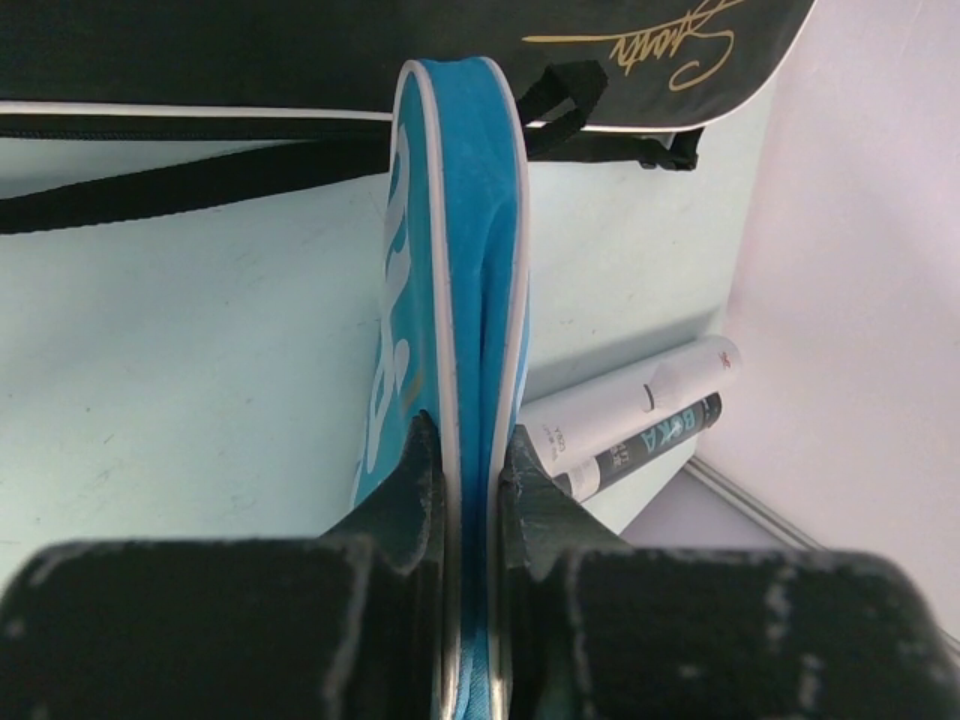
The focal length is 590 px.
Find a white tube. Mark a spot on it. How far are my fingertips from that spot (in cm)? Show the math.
Where the fingertips would meet: pixel (477, 435), depth ~ 14.9 cm
White tube: pixel (585, 419), depth ~ 49.4 cm
Forward = object depth - fingertip depth = 49.4 - 14.9 = 34.5 cm
Right of the fingertips ~ 8.7 cm
Down from the fingertips ~ 2.8 cm
Total distance = sqrt(forward**2 + right**2 + down**2) = sqrt(34.5**2 + 8.7**2 + 2.8**2) = 35.7 cm
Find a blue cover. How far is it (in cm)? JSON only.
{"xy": [452, 353], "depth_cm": 11.6}
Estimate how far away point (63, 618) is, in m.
0.032
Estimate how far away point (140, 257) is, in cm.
22.8
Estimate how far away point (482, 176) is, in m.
0.130
